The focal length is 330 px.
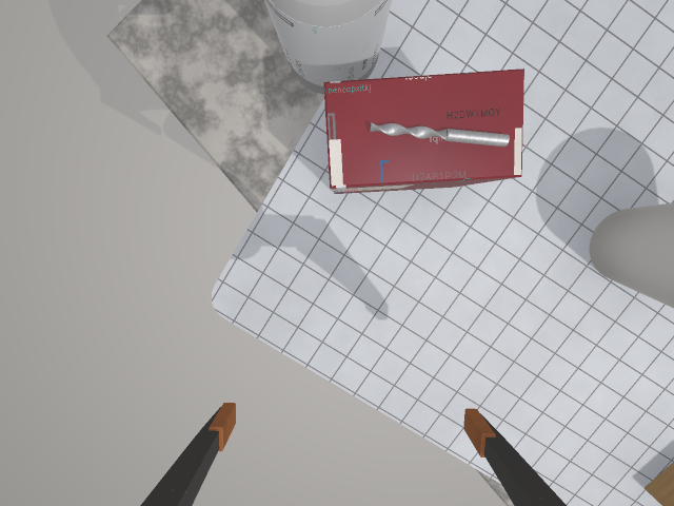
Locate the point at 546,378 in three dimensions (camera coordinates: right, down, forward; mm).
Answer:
(149, 90, 236)

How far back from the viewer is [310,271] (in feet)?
0.75

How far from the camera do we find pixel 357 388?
0.24 m

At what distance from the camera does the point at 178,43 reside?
208 mm

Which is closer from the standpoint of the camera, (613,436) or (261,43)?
(261,43)

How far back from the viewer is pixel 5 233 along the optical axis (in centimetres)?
100.2

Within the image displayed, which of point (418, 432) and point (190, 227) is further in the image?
point (190, 227)

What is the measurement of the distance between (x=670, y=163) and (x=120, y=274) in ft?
3.92

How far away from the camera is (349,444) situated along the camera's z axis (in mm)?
1084

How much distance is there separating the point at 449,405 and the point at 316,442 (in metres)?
1.00

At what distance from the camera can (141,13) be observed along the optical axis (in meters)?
0.21

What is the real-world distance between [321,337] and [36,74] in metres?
1.23

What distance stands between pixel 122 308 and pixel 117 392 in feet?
0.94

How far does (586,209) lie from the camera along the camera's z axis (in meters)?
0.22

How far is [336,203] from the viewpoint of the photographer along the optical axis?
22.1cm

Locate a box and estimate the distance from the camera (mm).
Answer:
[430,110], 131 mm

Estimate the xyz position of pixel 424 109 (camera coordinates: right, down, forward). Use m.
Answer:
(0.035, -0.057, 0.131)

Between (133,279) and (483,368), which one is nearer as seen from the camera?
(483,368)
